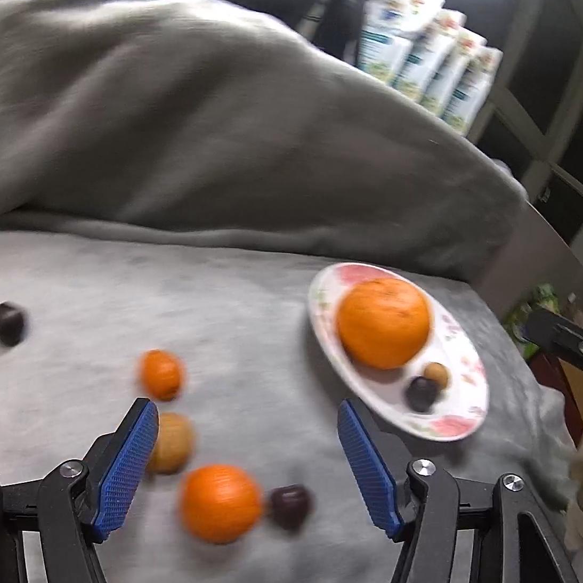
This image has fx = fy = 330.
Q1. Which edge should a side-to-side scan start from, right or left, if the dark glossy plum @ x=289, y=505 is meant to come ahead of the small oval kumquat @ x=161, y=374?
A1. right

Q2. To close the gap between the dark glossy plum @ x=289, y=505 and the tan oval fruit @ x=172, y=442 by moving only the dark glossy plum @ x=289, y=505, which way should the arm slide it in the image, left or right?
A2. left

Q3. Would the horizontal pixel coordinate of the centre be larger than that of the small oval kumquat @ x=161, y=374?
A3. yes

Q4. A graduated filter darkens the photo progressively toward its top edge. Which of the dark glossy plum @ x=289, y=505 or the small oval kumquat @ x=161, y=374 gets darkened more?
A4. the small oval kumquat

